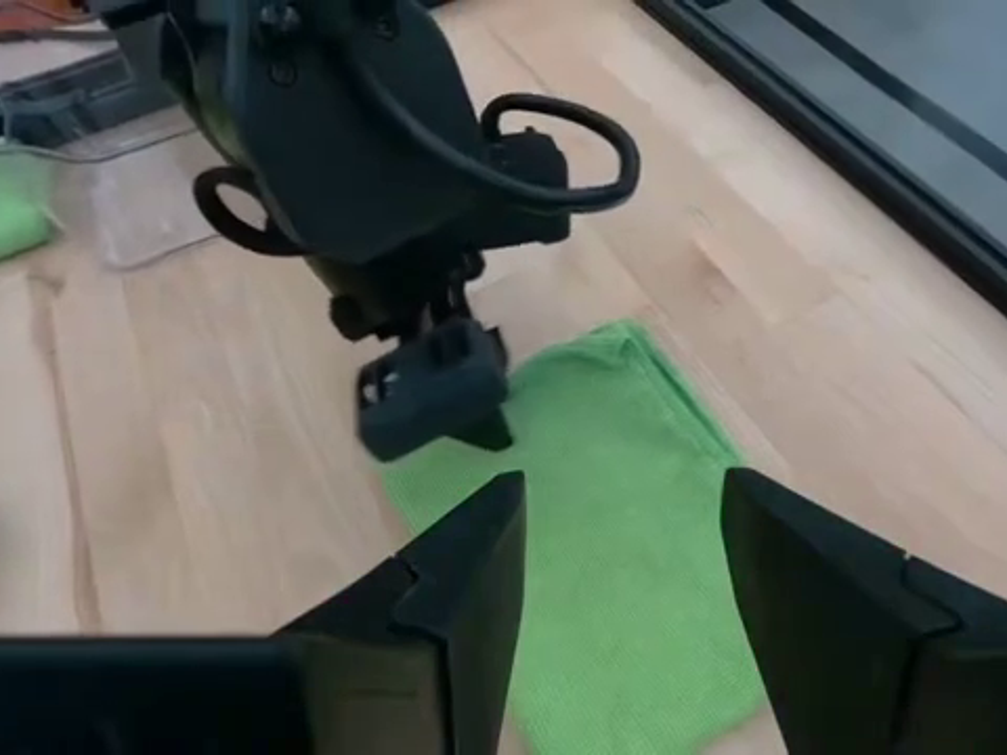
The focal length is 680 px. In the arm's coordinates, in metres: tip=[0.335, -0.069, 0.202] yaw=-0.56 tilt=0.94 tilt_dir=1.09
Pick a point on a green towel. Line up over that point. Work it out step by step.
Green towel: at (634, 678)
Spot straight below the gripper: (634, 702)
Error right in the picture ~ 0.000 m
Error up in the picture ~ 0.009 m
Picture right, in the arm's axes = (cos(yaw), sin(yaw)) = (cos(-0.56), sin(-0.56)) = (0.847, -0.531)
Picture up, in the arm's axes = (-sin(yaw), cos(yaw)) = (0.531, 0.847)
Move = error right * picture right + error up * picture up = 0.000 * (0.847, -0.531) + 0.009 * (0.531, 0.847) = (0.005, 0.008) m
Goal = tip + move = (0.335, -0.069) + (0.005, 0.008) = (0.340, -0.061) m
Length of the move = sqrt(0.005**2 + 0.008**2) = 0.009 m
Already lined up (within 0.02 m)? 0.009 < 0.02, so yes
